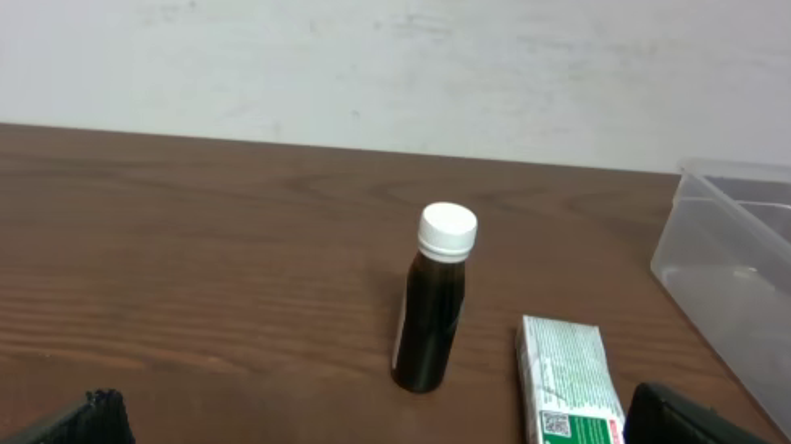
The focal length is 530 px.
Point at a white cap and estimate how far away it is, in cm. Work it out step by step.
Position in the image: (449, 220)
Edges: (441, 262), (452, 203)
Apparent size = √((452 - 441)² + (262 - 203)²) = 60 px
Actual size ≈ 3.2 cm
Depth = focal length × actual size / apparent size = 530 × 3.2 / 60 = 28.3 cm
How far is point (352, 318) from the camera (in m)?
0.366
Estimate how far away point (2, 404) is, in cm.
28.1
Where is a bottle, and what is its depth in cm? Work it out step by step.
Position in the image: (435, 289)
Edges: (406, 292), (463, 303)
Apparent size = √((463 - 406)² + (303 - 292)²) = 58 px
Actual size ≈ 3.2 cm
Depth = focal length × actual size / apparent size = 530 × 3.2 / 58 = 29.2 cm
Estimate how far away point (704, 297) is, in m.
0.383
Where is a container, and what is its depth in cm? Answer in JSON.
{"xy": [765, 260], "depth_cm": 32.8}
